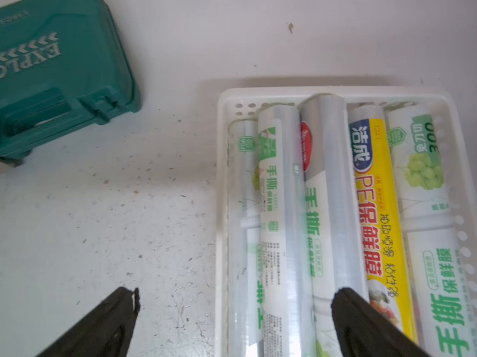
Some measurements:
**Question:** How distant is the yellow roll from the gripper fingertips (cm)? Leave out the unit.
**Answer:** 17.6

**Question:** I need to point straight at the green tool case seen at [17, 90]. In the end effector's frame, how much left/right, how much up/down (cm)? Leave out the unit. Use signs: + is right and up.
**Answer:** [-26.9, 6.4]

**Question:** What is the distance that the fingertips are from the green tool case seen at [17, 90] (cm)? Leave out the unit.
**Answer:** 34.9

